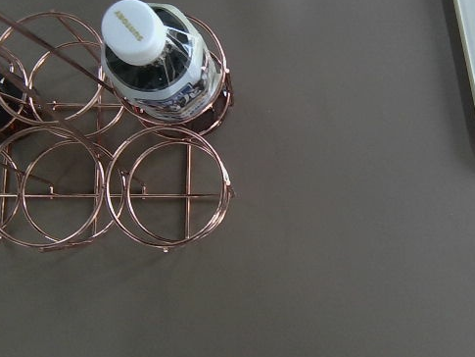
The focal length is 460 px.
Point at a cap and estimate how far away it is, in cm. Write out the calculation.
Location: (132, 29)
Endpoints: (113, 52), (154, 11)
Size in pixels = √((154 − 113)² + (52 − 11)²) = 58 px
True size ≈ 3.0 cm
Distance = focal length × true size / size in pixels = 460 × 3.0 / 58 = 23.8 cm
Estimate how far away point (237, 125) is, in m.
0.447
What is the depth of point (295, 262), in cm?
42.9
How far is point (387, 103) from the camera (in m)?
0.452
